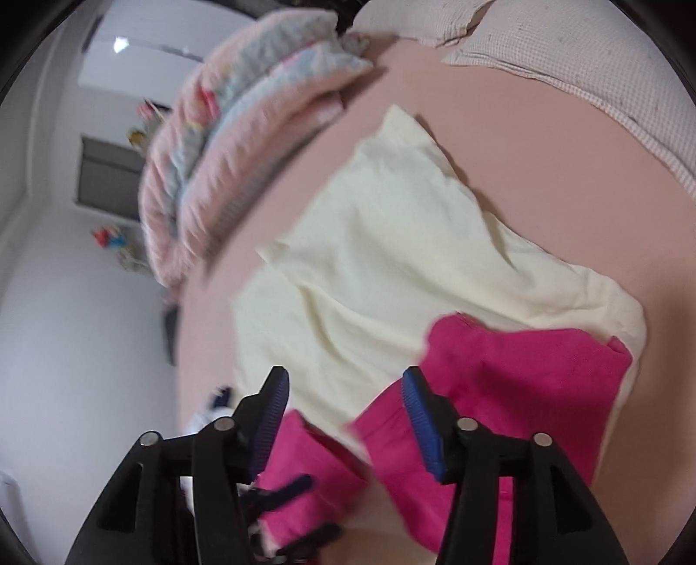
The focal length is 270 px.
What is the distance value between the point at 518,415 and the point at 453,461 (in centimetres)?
9.2

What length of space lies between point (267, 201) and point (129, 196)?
8.323 feet

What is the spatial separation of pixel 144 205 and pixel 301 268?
0.647 meters

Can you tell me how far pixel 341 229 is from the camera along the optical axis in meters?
0.323

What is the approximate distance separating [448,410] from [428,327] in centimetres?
11.9

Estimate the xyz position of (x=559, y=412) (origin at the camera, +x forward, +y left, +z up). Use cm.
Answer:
(10.7, -11.9, -6.2)

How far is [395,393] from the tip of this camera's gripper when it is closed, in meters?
0.083

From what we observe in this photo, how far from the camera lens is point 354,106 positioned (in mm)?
407

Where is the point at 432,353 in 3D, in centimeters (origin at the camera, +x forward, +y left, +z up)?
(17.1, -5.5, -3.4)

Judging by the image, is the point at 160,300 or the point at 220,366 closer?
the point at 220,366

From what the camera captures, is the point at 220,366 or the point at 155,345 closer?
the point at 220,366

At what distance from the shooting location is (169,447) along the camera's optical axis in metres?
0.063

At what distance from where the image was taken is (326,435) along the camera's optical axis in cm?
25.2

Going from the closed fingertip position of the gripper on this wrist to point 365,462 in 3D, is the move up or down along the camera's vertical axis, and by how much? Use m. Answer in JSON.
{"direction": "down", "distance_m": 0.112}

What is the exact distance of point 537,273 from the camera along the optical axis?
0.449 ft

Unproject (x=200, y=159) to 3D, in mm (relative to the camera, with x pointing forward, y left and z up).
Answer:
(533, 375, 361)

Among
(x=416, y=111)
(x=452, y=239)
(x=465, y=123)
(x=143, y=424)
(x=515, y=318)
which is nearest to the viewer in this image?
(x=515, y=318)

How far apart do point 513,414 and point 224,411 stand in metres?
0.487

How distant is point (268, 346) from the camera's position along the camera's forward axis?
40.7 centimetres

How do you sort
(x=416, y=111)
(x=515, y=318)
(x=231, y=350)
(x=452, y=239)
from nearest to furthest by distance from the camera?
(x=515, y=318) < (x=452, y=239) < (x=416, y=111) < (x=231, y=350)

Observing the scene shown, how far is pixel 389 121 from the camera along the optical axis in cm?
28.7

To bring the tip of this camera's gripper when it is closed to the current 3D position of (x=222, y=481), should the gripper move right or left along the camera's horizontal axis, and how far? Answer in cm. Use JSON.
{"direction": "left", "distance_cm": 3.4}

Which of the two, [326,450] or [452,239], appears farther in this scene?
[326,450]

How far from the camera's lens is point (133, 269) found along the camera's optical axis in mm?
2093

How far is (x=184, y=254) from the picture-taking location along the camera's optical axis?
73.2cm

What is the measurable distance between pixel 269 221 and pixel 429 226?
0.428 meters

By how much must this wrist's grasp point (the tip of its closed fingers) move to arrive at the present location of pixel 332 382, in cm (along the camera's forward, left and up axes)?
(14.7, 1.8, -4.9)
